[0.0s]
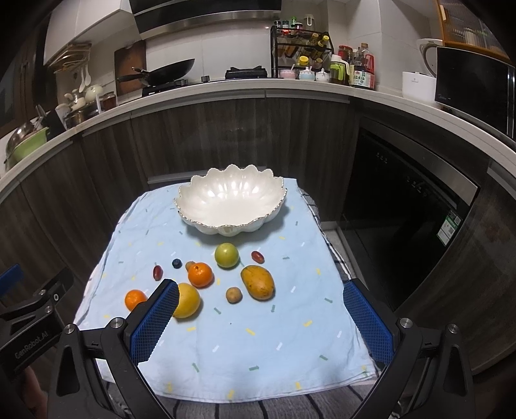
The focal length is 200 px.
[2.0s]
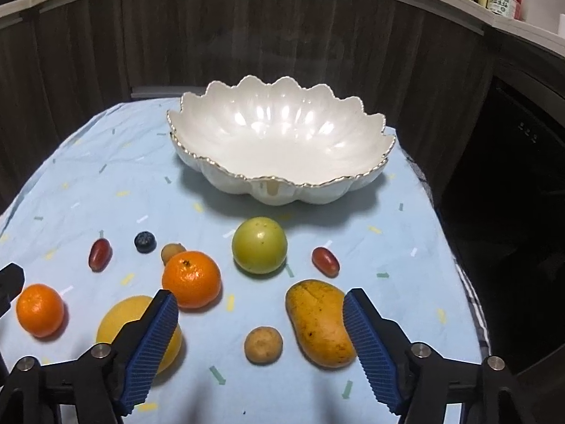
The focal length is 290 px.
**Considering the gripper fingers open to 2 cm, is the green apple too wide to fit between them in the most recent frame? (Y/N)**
Y

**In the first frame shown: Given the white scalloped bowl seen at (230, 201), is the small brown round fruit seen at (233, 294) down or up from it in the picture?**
down

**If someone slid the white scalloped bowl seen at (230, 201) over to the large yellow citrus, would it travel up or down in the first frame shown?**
down

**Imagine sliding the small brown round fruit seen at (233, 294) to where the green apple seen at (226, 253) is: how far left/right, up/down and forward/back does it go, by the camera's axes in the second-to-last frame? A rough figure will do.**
left 2 cm, up 6 cm, forward 5 cm

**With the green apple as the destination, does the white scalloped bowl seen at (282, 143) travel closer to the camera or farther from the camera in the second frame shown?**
closer

